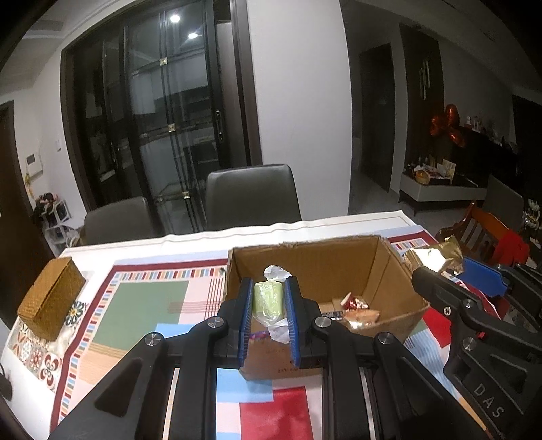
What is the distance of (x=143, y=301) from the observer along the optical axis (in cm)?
39.9

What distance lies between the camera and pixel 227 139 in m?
1.255

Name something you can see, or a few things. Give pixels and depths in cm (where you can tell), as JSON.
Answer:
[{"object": "woven golden-brown box", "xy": [51, 298]}, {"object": "open cardboard box", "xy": [339, 264], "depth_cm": 31.4}, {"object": "tablecloth", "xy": [146, 305], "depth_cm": 39.1}, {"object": "clear twisted wrapper", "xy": [269, 298]}]

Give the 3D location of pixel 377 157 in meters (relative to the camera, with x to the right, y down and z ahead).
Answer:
(1.637, -1.090, 2.697)

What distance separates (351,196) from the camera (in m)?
2.470

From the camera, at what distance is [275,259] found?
302 mm

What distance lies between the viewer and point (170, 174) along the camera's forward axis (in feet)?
4.471

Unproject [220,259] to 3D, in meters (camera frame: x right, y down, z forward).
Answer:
(-0.122, 0.073, 0.518)

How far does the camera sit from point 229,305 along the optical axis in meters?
0.095

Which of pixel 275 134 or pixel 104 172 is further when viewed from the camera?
pixel 104 172

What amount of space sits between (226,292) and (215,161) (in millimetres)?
1281

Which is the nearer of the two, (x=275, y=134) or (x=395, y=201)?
(x=275, y=134)

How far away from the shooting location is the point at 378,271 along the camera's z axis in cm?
30.2

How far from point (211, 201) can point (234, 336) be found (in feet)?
2.707

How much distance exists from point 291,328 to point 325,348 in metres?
0.018

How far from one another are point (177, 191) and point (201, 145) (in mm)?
405

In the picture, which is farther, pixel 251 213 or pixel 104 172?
pixel 104 172

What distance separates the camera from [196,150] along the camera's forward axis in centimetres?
128.7
